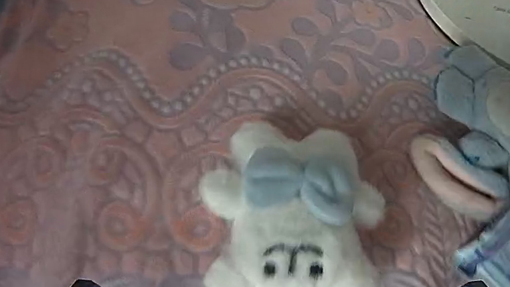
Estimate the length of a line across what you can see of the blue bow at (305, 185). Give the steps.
True size: about 4.8 cm
Edges: (244, 171), (354, 197)
Apparent size = sqrt((354 - 244)^2 + (197 - 171)^2) = 113 px
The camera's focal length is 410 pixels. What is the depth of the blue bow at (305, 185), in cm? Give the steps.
Depth = focal length * true size / apparent size = 410 * 4.8 / 113 = 17.4 cm
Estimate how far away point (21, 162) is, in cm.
18.9
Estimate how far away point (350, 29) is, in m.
0.26
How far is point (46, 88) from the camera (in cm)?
20.8
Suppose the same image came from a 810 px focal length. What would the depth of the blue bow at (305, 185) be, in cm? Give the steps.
Depth = focal length * true size / apparent size = 810 * 4.8 / 113 = 34.4 cm
